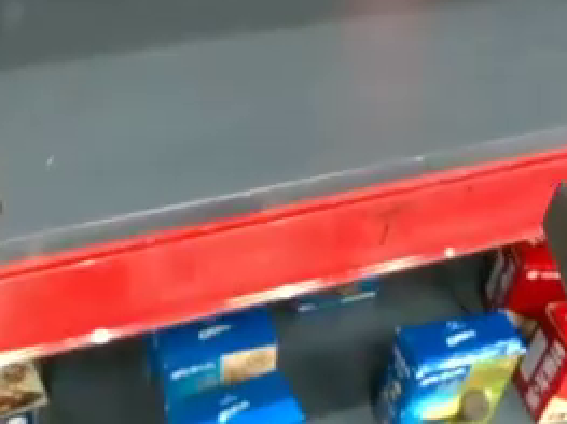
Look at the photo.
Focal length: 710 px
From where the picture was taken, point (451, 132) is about 333 mm away.
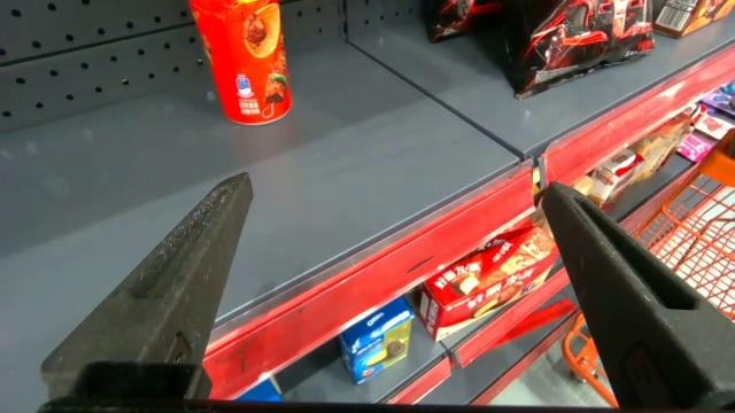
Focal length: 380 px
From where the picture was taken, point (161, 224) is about 262 mm away.
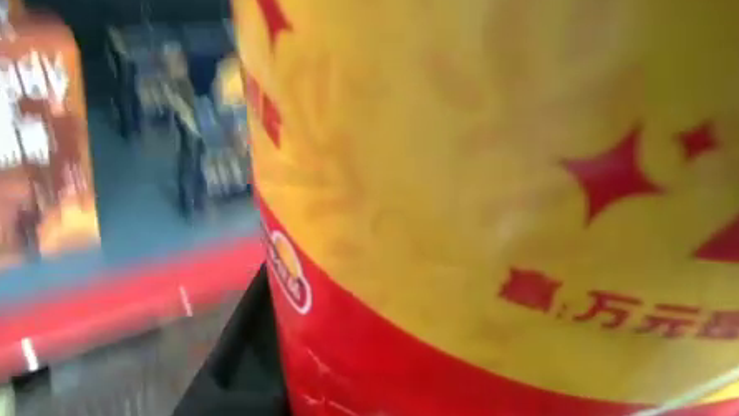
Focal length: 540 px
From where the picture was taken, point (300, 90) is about 48 mm away.
